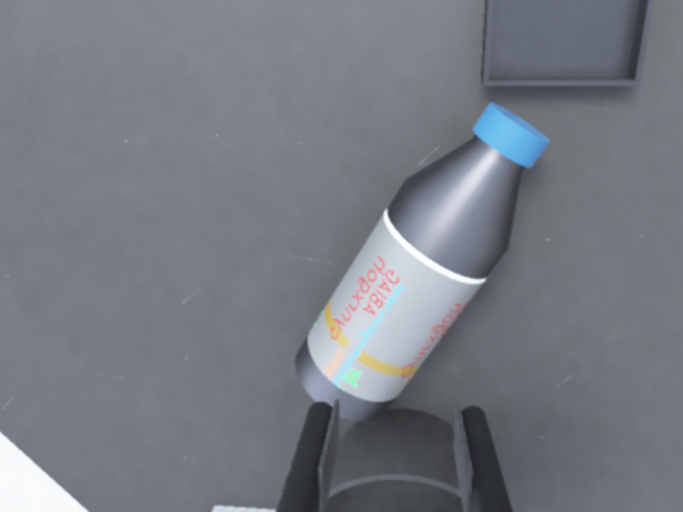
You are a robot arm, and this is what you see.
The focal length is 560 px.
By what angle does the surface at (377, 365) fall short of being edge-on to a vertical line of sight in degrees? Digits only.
84

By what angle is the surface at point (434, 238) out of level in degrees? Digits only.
18

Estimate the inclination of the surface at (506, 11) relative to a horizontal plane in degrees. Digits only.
0

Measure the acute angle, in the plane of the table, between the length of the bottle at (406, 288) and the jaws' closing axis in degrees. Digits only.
60

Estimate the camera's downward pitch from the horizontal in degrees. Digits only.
63

